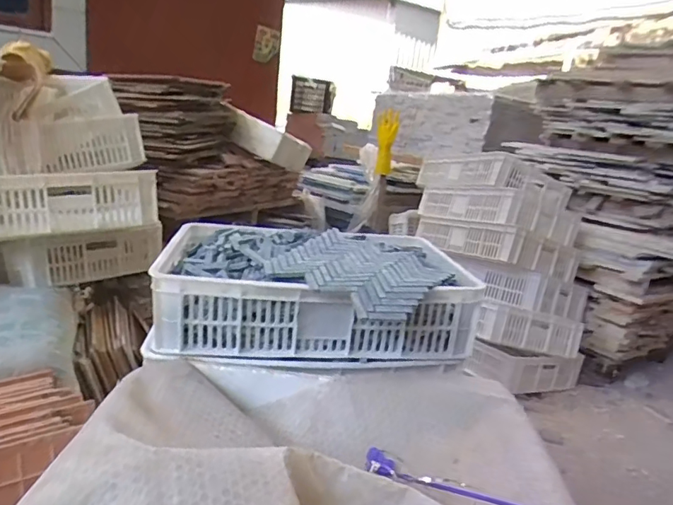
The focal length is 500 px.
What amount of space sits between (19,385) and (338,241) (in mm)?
665

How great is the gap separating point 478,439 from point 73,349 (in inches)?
35.79

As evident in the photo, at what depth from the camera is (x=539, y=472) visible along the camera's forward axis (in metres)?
0.589

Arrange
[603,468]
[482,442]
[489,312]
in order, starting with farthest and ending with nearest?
[489,312] → [603,468] → [482,442]

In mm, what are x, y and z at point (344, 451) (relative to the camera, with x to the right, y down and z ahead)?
(11, 278, 702)

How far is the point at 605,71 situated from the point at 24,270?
1.833m

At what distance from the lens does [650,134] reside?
1.717m

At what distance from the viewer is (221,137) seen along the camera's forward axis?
1.790 m

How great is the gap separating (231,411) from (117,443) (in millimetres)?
205

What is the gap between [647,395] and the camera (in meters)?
1.940

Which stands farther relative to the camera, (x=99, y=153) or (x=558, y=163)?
(x=558, y=163)

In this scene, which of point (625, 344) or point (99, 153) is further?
point (625, 344)

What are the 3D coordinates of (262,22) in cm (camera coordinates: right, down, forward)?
(-32.5, -101.3, 221.2)

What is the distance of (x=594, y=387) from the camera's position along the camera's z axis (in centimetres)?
199.7

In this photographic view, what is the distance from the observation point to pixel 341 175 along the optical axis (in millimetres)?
2540

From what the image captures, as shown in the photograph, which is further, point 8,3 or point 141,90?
point 8,3

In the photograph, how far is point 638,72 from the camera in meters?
1.566

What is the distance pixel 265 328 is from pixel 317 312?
0.087 meters

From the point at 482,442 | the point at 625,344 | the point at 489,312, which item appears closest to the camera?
the point at 482,442

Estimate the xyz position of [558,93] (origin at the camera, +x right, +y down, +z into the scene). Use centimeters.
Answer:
(90.5, -64.6, 204.6)

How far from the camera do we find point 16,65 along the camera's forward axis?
113.4 centimetres

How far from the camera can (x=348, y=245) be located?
958 millimetres

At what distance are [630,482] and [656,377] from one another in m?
0.835
